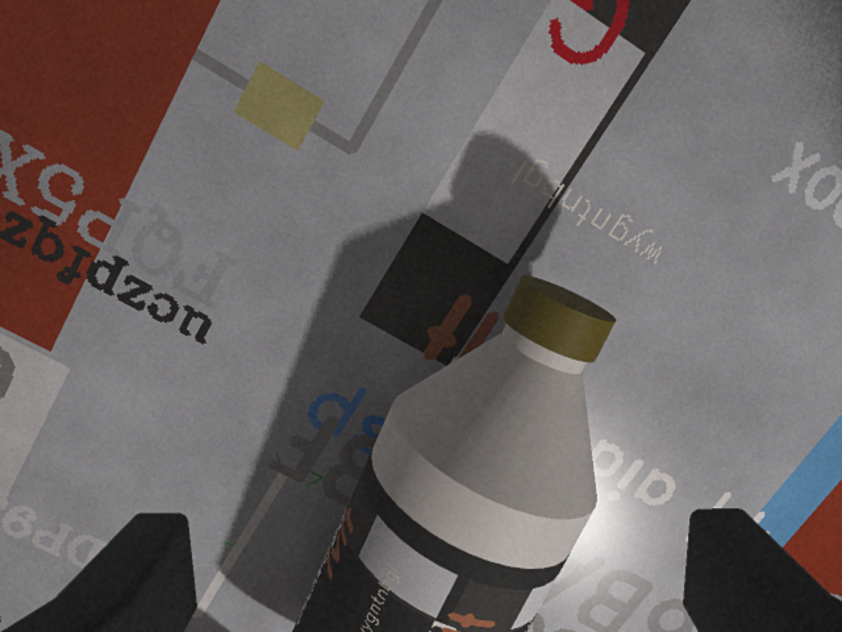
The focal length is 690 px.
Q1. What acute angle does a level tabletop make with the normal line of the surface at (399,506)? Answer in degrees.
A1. 43

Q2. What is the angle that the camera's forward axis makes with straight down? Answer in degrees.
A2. 17

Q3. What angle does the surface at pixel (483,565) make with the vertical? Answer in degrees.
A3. 89

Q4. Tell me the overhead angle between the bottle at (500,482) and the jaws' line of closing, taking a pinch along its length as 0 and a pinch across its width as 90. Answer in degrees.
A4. 66

